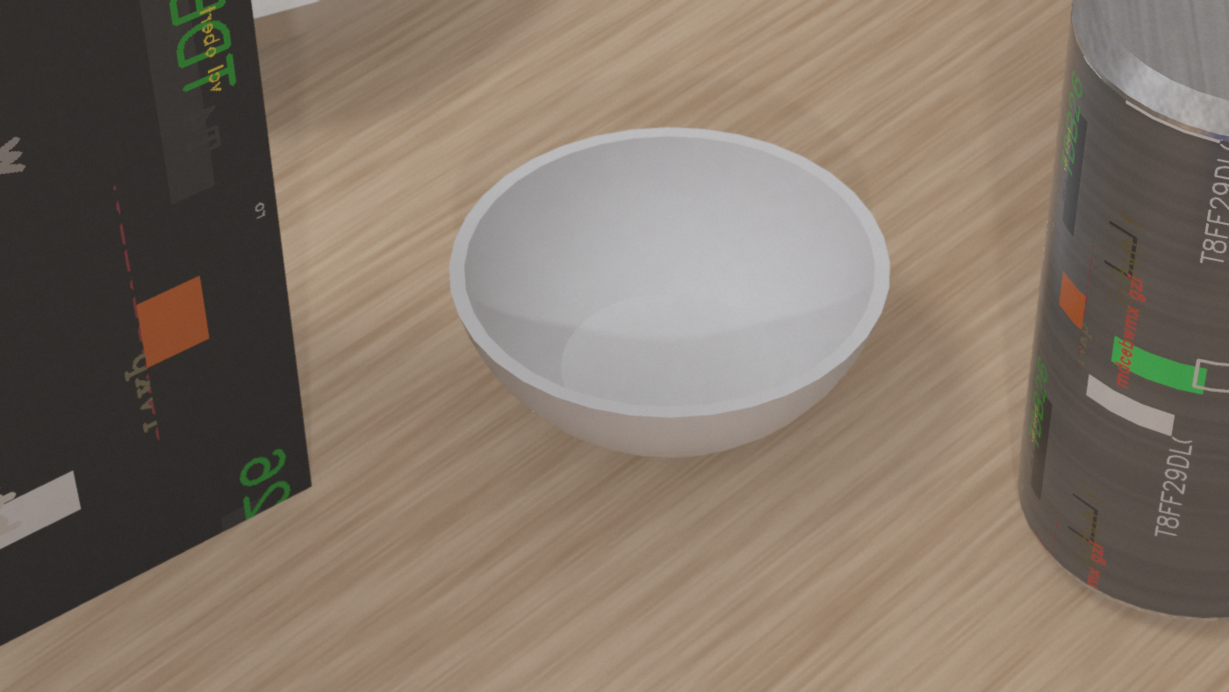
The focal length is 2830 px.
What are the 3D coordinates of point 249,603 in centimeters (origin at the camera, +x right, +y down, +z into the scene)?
(-7.0, 4.9, 54.2)

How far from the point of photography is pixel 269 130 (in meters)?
0.649

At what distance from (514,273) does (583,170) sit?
0.089 feet

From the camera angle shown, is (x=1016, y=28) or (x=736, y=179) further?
(x=1016, y=28)

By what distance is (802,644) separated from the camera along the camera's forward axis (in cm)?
53.2

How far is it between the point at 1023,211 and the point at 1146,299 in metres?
0.142

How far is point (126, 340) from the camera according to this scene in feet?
1.672

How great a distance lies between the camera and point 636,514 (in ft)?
1.830

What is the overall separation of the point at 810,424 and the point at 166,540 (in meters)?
0.132

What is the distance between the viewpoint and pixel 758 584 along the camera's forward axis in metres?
0.544

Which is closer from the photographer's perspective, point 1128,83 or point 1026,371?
point 1128,83

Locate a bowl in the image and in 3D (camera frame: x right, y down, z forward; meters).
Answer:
(669, 287), at (0.012, -0.012, 0.600)

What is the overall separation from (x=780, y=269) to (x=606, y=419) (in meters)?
0.074

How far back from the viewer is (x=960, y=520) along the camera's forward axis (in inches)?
21.86

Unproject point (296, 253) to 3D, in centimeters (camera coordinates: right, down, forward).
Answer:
(-7.0, -2.0, 61.7)

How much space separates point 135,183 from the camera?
49.0 cm

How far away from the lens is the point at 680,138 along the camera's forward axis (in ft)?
1.951
